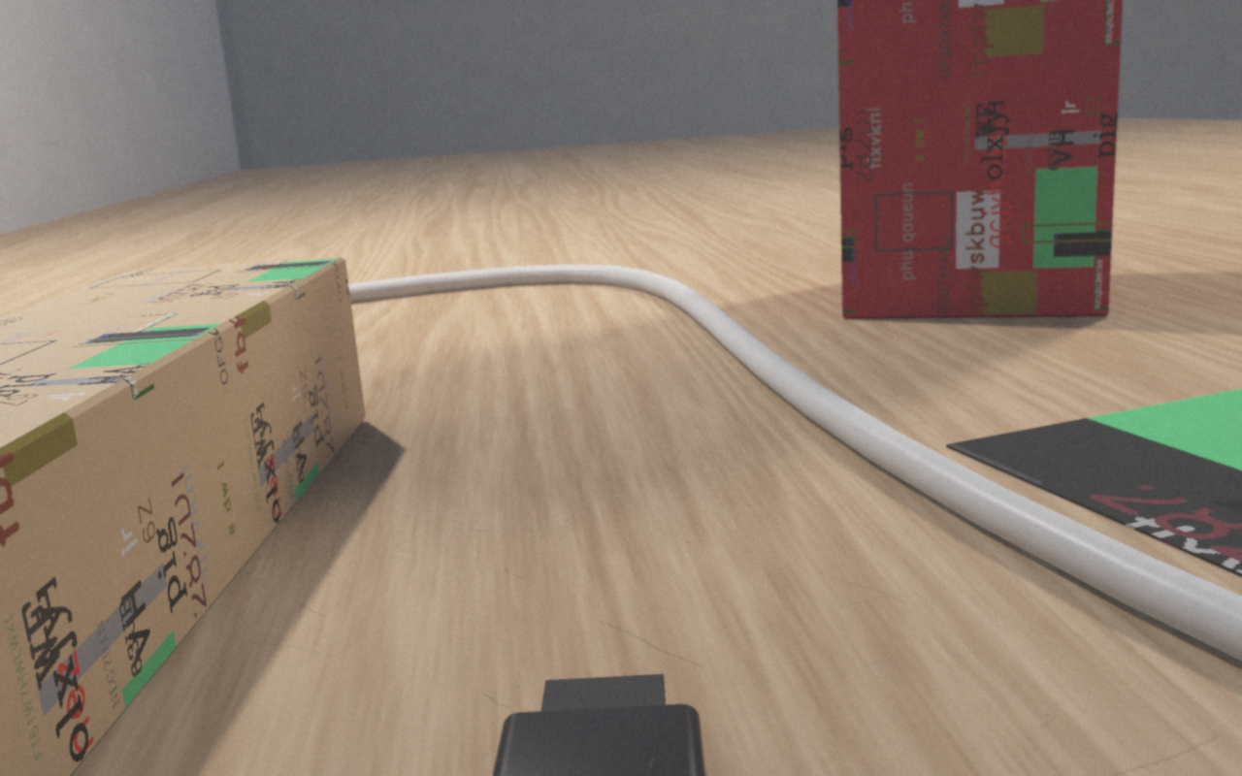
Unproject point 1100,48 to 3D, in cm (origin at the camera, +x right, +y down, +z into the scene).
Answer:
(12.1, -8.6, 28.5)

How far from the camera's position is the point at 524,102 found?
2.70 m

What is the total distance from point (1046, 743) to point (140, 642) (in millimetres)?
104

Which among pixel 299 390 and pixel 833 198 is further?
pixel 833 198

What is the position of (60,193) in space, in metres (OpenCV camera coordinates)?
(-0.446, -0.155, 0.896)

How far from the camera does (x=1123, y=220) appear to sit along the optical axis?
0.48 metres

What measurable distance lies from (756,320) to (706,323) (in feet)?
0.08

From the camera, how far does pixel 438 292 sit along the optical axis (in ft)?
1.36

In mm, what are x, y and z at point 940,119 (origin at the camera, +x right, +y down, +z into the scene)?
(85, -71, 299)

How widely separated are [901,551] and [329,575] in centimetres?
8.4

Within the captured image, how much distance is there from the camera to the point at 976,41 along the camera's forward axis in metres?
0.29

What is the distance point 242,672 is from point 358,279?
0.34 meters

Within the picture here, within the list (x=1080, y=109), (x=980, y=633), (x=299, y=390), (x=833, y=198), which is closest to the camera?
(x=980, y=633)

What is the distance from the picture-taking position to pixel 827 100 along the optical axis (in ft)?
8.70

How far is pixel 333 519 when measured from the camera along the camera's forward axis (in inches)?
7.48

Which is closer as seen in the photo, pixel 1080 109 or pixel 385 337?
pixel 1080 109

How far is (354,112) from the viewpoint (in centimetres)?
273.6

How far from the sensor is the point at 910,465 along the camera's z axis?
7.21 inches

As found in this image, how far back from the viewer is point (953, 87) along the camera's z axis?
0.30 metres

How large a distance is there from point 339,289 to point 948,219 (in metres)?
0.17

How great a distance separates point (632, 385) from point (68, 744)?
162mm

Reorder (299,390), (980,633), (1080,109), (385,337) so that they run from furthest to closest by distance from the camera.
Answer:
1. (385,337)
2. (1080,109)
3. (299,390)
4. (980,633)

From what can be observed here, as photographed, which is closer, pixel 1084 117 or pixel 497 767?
pixel 497 767
